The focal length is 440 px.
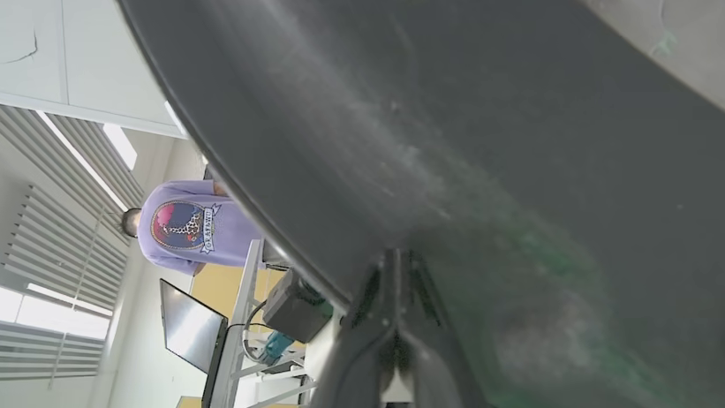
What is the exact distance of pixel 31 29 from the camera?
3.590ft

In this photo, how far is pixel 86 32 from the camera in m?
1.104

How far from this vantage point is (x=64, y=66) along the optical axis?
113.0 cm

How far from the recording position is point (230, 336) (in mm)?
1144

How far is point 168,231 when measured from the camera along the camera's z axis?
2513 mm

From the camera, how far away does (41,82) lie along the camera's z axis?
3.742 ft

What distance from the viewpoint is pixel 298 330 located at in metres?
0.281
